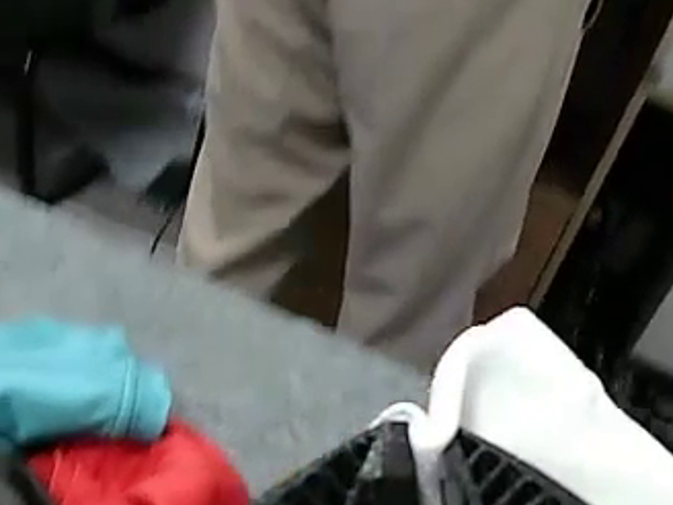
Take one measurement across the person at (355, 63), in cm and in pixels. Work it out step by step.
Actual size ~ 31.5 cm
Edge pixels: (212, 47), (565, 88)
Size in the image = sqrt((565 - 212)**2 + (88 - 47)**2) = 355 px
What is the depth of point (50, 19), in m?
1.383
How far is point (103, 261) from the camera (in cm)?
70.2
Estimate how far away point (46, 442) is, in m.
0.495
